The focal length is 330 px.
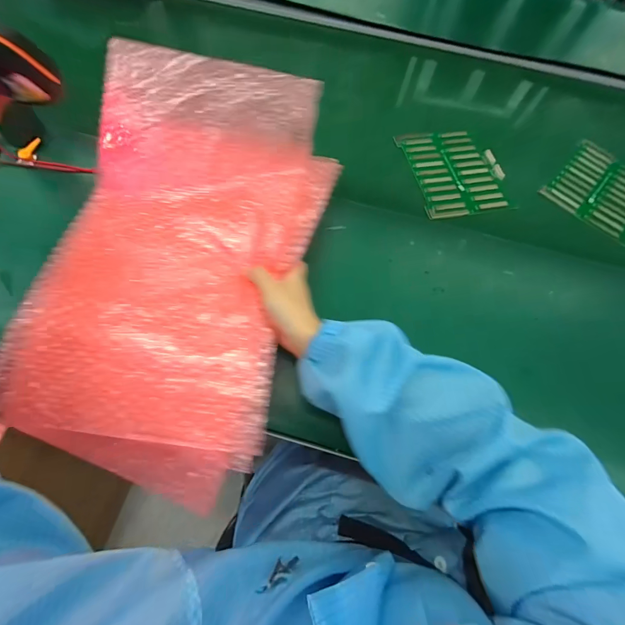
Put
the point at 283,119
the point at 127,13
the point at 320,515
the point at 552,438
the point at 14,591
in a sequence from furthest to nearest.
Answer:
the point at 127,13 > the point at 320,515 > the point at 283,119 > the point at 552,438 > the point at 14,591

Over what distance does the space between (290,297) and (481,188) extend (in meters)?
0.417

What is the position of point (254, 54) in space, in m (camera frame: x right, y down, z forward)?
(-0.143, -0.628, 0.776)

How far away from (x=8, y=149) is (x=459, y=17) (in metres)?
1.147

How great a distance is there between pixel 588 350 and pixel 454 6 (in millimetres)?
986

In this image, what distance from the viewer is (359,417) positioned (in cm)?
29.4

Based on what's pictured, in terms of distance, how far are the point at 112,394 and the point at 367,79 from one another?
0.777 meters

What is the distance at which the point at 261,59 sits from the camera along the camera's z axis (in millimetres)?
781

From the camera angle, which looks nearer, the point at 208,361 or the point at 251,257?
the point at 208,361

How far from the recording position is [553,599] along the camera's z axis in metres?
0.210

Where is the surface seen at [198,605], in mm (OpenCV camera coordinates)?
(-77, 195, 218)

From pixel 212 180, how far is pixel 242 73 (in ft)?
0.398

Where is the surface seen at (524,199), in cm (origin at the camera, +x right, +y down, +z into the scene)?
(38.6, -20.7, 61.0)

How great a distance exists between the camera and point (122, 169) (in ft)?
1.252

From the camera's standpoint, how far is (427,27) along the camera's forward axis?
3.124 feet

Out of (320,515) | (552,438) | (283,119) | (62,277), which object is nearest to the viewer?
(552,438)

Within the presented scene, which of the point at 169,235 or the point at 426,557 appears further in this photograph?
the point at 426,557

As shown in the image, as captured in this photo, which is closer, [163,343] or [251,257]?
[163,343]

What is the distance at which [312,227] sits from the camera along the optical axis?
15.69 inches

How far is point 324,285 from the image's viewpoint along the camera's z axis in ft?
1.740

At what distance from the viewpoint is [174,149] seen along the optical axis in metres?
0.379

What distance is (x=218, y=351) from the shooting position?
317 mm

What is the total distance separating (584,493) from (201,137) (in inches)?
19.35
